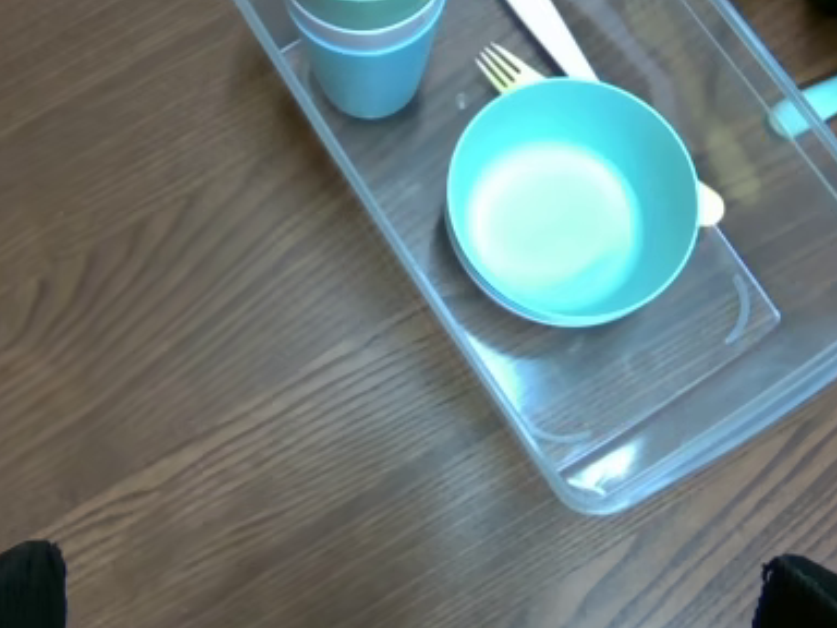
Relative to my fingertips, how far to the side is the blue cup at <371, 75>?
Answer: Left: 21 millimetres.
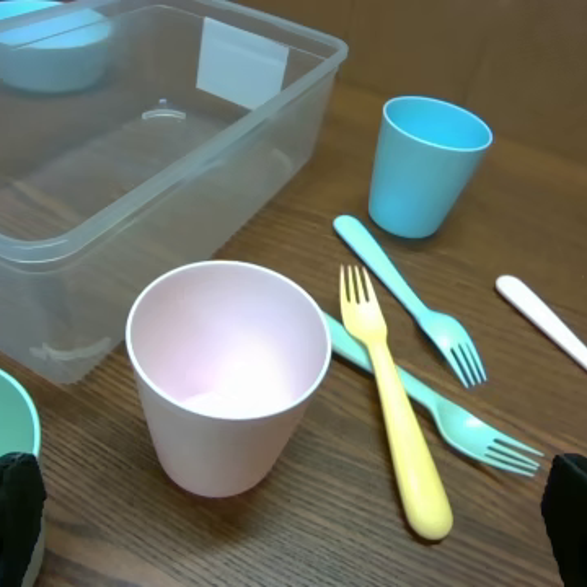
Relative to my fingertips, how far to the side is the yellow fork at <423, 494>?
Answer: Right: 62 millimetres.
